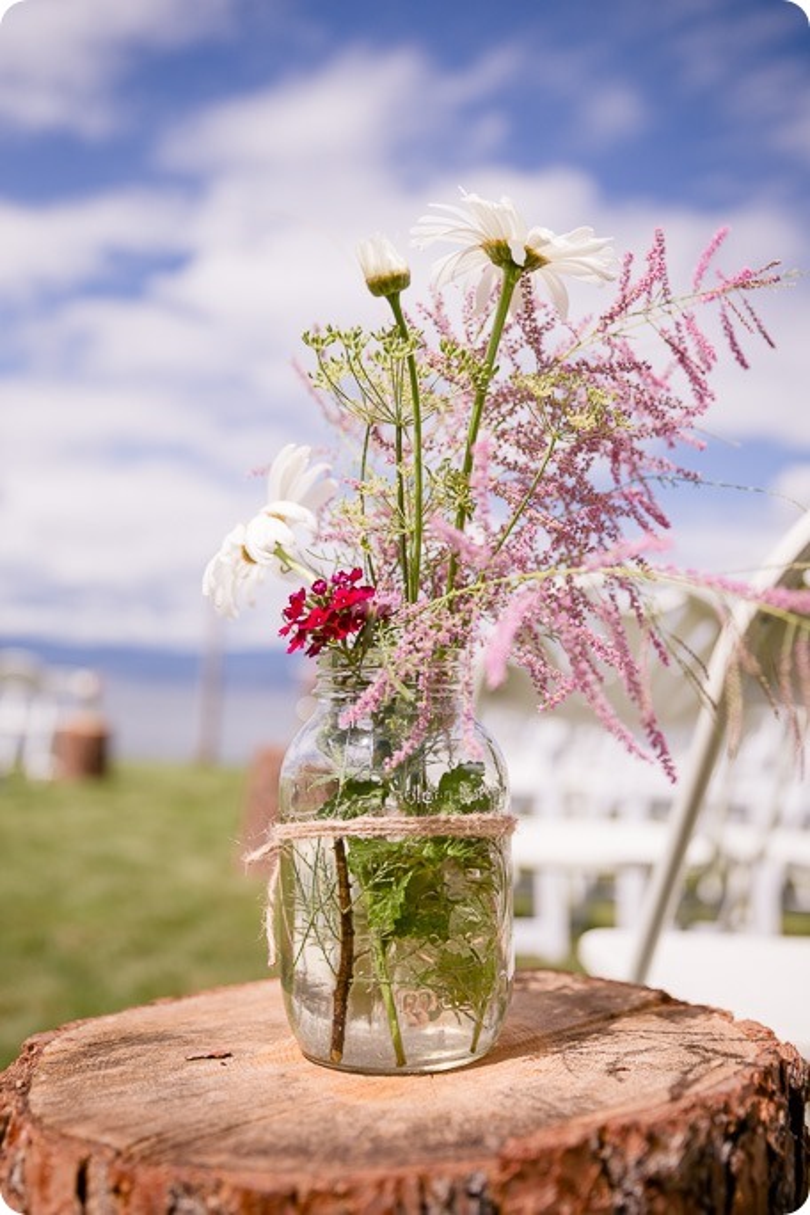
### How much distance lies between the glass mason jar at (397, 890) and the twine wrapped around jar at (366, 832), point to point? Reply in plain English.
I get 2.7 cm.

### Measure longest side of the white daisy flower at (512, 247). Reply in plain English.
8.5 cm.

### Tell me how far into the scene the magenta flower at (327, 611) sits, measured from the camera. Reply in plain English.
About 77.4 cm from the camera.

